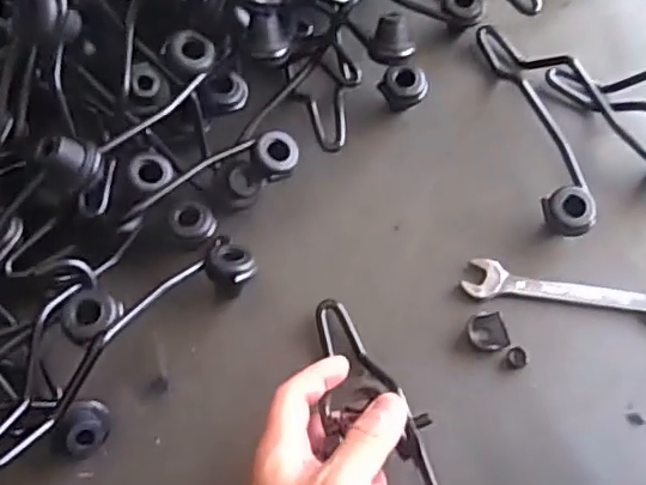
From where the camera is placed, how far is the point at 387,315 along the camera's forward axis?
0.46 m

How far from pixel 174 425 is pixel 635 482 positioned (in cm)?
28.5

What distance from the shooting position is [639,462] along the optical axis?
0.40 m

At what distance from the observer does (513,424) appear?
16.46 inches

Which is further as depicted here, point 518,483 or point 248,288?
point 248,288

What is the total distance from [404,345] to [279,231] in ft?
0.41

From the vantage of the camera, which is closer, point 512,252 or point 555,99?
point 512,252

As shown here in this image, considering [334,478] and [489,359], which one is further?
[489,359]

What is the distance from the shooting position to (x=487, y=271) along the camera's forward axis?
462 mm

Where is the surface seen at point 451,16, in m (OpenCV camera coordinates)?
(0.101, -0.177, 0.543)

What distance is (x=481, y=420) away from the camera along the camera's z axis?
0.42 meters

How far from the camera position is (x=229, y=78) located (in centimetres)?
51.0

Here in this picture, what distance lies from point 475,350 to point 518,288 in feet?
0.17

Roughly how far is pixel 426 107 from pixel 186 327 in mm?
251

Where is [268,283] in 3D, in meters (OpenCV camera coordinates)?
(-0.037, 0.028, 0.475)

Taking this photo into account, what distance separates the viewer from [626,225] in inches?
18.44

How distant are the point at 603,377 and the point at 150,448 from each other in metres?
0.29

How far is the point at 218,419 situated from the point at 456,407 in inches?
5.93

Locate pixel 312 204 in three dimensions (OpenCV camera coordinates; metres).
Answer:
(-0.007, -0.028, 0.510)

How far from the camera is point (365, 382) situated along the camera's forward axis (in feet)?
1.42

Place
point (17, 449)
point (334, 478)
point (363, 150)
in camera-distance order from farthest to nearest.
point (363, 150) > point (17, 449) > point (334, 478)

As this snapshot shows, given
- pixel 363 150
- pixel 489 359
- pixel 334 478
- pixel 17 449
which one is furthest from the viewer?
pixel 363 150

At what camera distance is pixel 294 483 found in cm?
32.6
